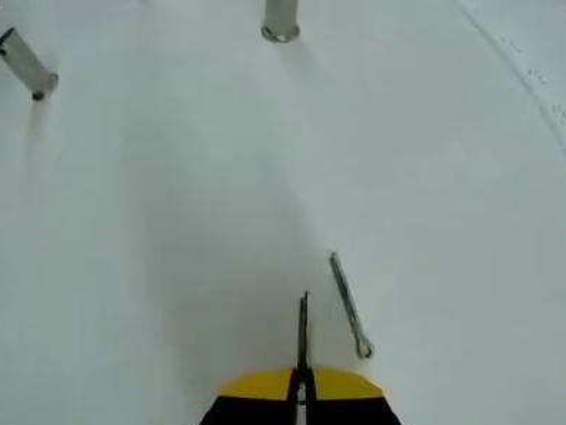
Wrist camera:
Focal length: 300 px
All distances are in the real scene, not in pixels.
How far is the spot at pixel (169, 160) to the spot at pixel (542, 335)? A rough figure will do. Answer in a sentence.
I get 25 centimetres.
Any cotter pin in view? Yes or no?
Yes.
